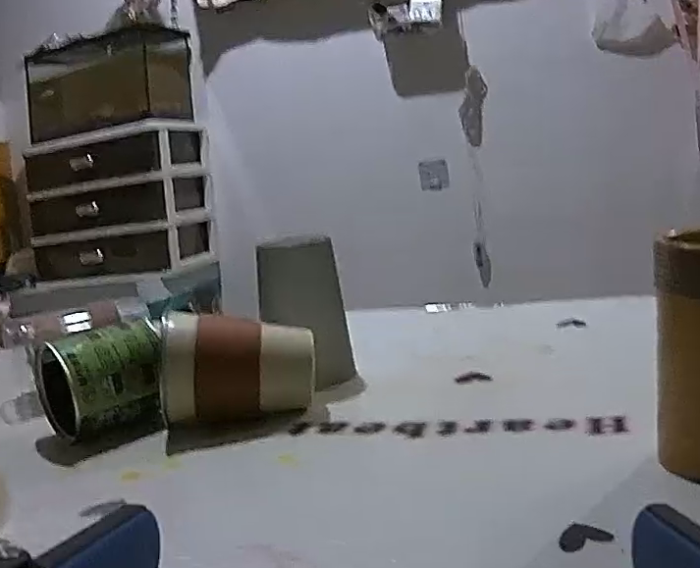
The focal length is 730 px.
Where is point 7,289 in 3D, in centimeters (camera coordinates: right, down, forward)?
(-73.9, 0.4, 145.5)

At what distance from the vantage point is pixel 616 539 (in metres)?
0.294

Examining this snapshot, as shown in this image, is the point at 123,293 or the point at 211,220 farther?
the point at 211,220

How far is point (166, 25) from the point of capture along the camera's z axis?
147.9 cm

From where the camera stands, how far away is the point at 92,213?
1357 mm

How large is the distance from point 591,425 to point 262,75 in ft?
3.885

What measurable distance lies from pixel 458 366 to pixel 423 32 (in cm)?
93.4

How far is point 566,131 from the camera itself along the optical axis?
1296 millimetres

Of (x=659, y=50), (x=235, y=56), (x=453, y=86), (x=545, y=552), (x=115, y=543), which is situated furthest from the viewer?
(x=235, y=56)

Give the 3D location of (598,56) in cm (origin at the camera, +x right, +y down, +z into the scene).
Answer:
(44.9, -42.5, 124.7)

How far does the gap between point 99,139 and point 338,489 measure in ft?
3.677

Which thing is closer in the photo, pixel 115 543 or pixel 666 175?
pixel 115 543

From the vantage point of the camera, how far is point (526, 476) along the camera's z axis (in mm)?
370

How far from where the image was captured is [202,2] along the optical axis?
1.412m

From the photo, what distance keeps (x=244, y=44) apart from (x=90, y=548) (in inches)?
57.01

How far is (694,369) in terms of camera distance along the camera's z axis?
0.323m

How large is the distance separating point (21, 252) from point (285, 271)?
3.908ft

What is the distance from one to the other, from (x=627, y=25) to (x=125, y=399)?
3.691 feet

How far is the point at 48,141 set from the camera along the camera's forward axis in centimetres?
139.9

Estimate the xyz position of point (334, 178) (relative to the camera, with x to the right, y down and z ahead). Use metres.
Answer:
(-0.032, -0.211, 1.446)

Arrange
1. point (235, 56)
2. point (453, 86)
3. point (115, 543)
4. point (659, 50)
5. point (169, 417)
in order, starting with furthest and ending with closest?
1. point (235, 56)
2. point (453, 86)
3. point (659, 50)
4. point (169, 417)
5. point (115, 543)

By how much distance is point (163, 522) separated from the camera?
0.365m

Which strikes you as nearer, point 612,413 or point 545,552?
point 545,552
